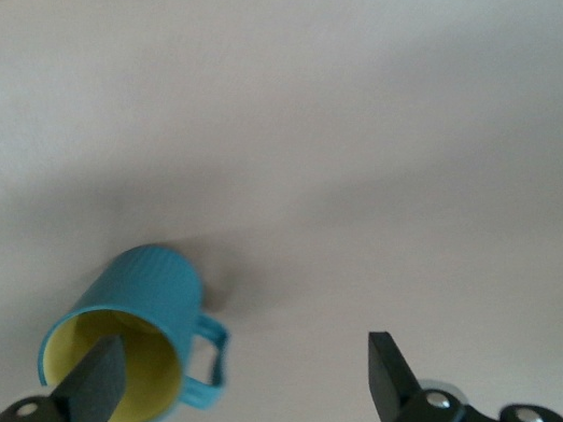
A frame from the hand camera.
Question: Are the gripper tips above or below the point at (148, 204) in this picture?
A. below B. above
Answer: A

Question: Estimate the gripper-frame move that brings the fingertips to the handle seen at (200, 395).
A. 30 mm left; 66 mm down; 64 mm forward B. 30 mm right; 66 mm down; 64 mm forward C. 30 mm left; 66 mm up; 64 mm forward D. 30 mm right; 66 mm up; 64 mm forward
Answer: A

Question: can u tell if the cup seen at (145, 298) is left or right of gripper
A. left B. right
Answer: A

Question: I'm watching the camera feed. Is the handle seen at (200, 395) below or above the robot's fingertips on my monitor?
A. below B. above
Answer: A

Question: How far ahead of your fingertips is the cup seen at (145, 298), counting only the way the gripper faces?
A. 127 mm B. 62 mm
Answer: B

